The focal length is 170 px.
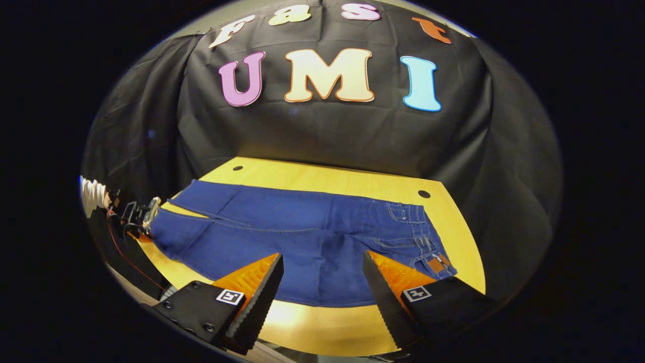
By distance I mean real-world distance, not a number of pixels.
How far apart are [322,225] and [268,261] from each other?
1.032ft

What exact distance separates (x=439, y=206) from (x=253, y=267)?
614mm

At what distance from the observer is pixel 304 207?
0.500 meters

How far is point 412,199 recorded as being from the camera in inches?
20.78

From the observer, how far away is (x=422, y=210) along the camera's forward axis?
1.541 ft

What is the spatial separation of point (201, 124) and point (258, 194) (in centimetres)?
75.3

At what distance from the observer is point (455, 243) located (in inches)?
12.88

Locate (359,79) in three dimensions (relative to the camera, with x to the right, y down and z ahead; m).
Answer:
(0.146, -0.487, 0.510)

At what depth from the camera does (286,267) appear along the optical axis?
0.305 metres

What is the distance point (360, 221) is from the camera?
1.482ft

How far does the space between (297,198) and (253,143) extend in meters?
0.487

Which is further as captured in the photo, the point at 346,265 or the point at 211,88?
the point at 211,88

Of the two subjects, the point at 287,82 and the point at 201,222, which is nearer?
the point at 201,222

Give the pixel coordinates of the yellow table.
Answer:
(322, 327)

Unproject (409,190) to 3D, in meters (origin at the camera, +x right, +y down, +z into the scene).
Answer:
(0.347, 0.021, 0.586)

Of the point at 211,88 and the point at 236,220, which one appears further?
the point at 211,88

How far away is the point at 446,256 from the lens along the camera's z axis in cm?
29.5

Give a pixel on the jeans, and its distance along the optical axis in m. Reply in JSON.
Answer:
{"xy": [312, 237], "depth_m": 0.385}

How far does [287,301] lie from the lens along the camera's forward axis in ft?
0.760
